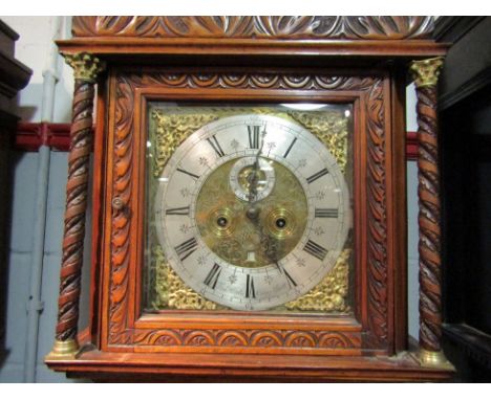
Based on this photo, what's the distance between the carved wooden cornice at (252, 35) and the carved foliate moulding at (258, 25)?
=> 1.6 cm
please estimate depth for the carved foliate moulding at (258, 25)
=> 87.6 cm
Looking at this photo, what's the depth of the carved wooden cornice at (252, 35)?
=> 87.5 cm
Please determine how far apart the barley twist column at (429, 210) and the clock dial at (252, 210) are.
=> 25.1 cm
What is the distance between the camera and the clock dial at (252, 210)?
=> 90.4 cm
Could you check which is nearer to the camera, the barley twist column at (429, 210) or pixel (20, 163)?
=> the barley twist column at (429, 210)
